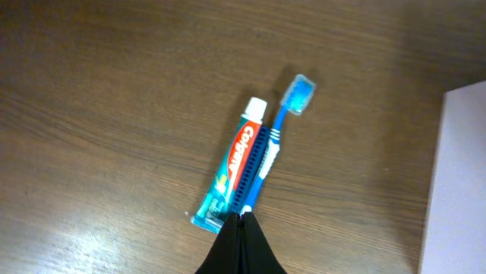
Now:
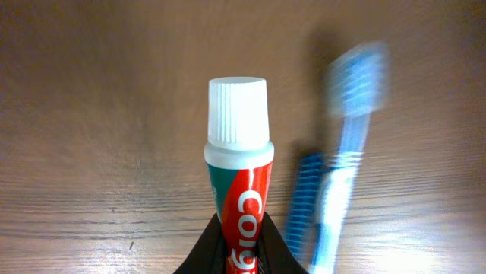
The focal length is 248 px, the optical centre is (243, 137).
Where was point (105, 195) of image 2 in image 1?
[153, 132]
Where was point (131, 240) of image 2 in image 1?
[157, 164]
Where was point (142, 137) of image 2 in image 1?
[186, 103]
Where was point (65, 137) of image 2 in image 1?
[144, 92]
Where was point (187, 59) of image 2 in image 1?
[224, 68]
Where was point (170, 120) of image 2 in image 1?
[205, 98]
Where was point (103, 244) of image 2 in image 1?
[140, 162]
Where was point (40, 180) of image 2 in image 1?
[120, 113]
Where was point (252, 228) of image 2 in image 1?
moved
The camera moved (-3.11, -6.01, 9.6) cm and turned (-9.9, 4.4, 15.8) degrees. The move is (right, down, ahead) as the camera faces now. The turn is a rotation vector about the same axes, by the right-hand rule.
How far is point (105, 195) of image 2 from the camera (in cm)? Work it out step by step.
In image 1: (153, 132)
Lens distortion: small
Corrected for the turn = (153, 132) rotated by (9.9, -4.4, -15.8) degrees = (126, 117)
Shift in y = 117 - 195 = -78 px
Pixels from centre = 117 - 137 = -20 px
Depth = (focal length * move down - pixels from centre * move ahead) / shift = (248 * (-6.01) - (-20) * 9.6) / (-78) = (-1490.48 - (-192)) / (-78) = -1298.48 / (-78) = 16.6 cm
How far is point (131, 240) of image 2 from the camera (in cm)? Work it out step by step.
In image 1: (157, 164)
Lens distortion: small
Corrected for the turn = (157, 164) rotated by (9.9, -4.4, -15.8) degrees = (141, 147)
Shift in y = 147 - 240 = -93 px
Pixels from centre = 147 - 137 = 10 px
Depth = (focal length * move down - pixels from centre * move ahead) / shift = (248 * (-6.01) - 10 * 9.6) / (-93) = (-1490.48 - 96) / (-93) = -1586.48 / (-93) = 17.1 cm
